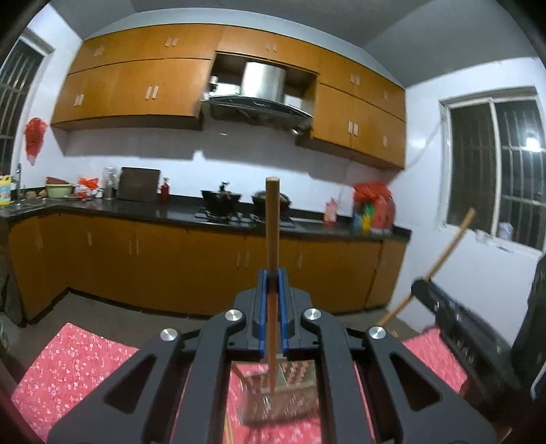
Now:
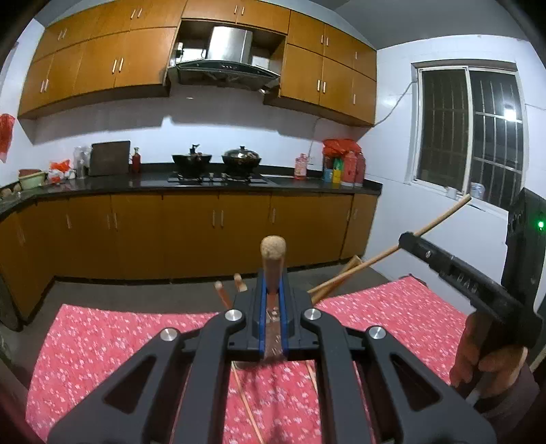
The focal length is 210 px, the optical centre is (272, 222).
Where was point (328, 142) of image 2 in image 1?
[359, 186]
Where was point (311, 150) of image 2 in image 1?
[342, 195]
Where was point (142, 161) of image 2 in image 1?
[170, 192]
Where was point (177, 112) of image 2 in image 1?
[209, 147]
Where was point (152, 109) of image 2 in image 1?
[184, 141]
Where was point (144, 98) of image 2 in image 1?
[176, 129]
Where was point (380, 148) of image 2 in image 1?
[410, 193]
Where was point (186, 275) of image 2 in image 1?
[204, 312]
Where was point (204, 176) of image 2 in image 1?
[232, 215]
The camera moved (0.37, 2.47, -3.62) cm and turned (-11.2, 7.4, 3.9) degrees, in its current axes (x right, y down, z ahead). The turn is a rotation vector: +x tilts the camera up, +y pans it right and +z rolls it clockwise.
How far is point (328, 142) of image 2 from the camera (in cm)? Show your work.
Same point in image 1: (359, 186)
Lens distortion: too large to triangulate
Depth by eye ≈ 210.1 cm
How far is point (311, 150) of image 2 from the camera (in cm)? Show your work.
Same point in image 1: (342, 195)
Lens distortion: small
Without the rotation = (342, 195) rotated by (11.2, -7.4, -3.9) degrees = (312, 149)
Parallax in x = 312 - 311 = 1 px, too small to triangulate
Depth by eye ≈ 213.3 cm
